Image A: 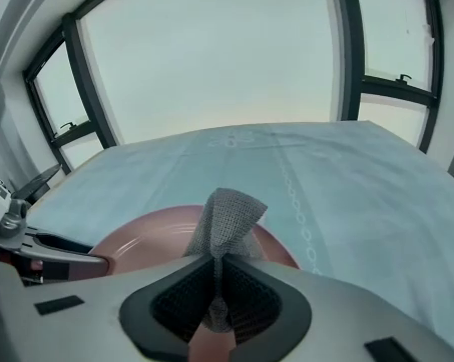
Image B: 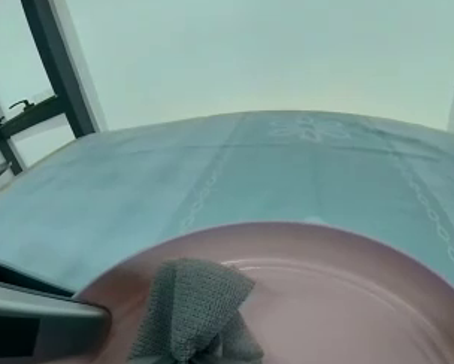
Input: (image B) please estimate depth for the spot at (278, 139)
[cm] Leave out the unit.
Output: 39.3
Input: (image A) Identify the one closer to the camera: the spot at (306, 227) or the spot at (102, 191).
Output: spot at (306, 227)
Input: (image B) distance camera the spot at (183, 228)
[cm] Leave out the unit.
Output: 20.8
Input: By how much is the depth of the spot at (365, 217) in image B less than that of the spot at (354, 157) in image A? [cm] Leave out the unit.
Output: 8.6
